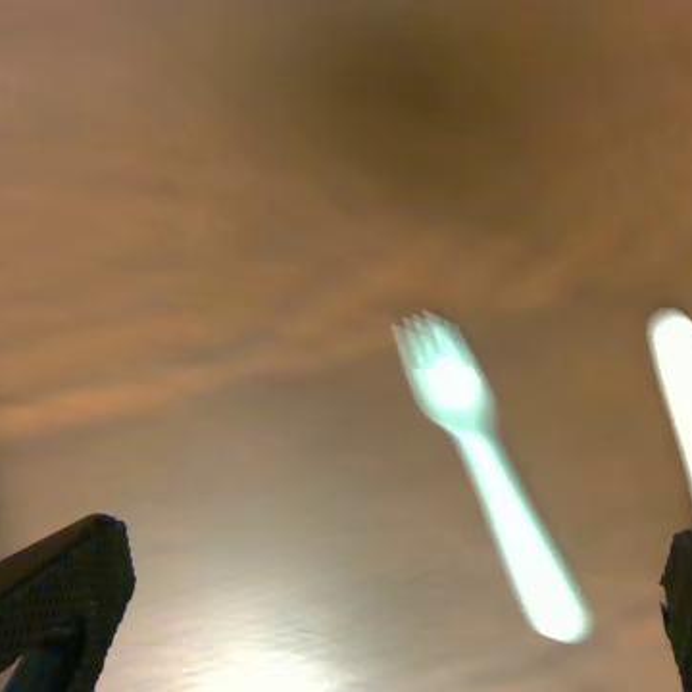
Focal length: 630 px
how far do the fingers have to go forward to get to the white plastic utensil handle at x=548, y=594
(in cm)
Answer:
14.5 cm
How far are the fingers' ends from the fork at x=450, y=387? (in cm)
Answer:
20.5 cm
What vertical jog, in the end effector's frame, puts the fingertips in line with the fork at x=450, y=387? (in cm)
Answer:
7.1 cm down
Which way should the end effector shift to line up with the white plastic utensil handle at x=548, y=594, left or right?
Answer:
right
